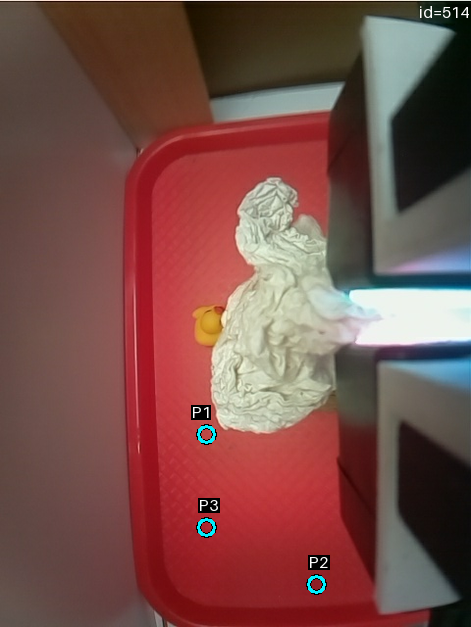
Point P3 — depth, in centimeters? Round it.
About 26 cm
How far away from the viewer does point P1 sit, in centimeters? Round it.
About 27 cm
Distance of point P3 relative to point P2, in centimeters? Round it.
About 10 cm
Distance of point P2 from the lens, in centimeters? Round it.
About 25 cm
